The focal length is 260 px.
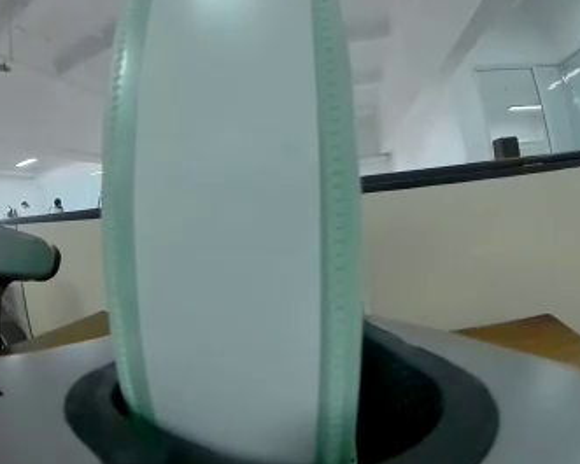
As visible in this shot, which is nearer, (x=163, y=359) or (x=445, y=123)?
(x=163, y=359)

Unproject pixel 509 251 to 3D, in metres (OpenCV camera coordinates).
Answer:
(0.388, 0.048, 0.403)

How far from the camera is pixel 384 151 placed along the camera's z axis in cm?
566.7

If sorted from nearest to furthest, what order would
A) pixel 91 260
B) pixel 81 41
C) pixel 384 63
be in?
pixel 91 260
pixel 81 41
pixel 384 63

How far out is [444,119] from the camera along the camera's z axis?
2811mm

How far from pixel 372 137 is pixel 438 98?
2.934 m

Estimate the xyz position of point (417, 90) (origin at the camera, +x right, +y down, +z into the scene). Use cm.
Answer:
(165.6, -174.3, 286.7)

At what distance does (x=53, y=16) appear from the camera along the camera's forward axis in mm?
1920

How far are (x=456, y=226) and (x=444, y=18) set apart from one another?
8.023ft

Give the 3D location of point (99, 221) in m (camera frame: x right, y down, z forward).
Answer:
(-0.507, -0.012, 0.612)

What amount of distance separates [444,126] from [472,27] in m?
1.539

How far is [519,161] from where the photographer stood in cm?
43.0

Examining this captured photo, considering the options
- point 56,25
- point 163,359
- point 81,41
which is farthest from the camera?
point 81,41

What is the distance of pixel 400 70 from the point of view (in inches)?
129.94

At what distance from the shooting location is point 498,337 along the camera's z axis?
14.71 inches

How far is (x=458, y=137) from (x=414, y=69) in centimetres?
105.5

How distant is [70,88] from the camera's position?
3477 millimetres

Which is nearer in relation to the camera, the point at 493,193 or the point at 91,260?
the point at 493,193

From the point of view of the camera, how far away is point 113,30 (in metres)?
2.603

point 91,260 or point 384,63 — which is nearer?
point 91,260

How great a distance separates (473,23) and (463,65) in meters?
1.214

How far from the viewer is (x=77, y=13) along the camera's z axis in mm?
2045

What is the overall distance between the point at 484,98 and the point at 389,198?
332.5 cm
